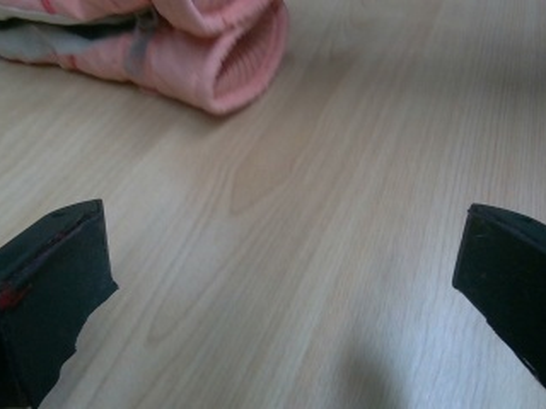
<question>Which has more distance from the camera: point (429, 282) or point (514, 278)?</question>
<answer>Farther: point (429, 282)</answer>
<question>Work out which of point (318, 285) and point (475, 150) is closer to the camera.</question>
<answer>Point (318, 285), it seems.</answer>
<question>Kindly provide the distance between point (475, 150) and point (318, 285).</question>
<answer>About 0.11 metres.</answer>
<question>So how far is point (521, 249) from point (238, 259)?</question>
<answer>Roughly 0.09 metres.</answer>
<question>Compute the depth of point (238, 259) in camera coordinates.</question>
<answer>0.14 metres or so.</answer>
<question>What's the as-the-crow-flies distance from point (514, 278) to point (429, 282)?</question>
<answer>Estimated: 0.06 metres.</answer>
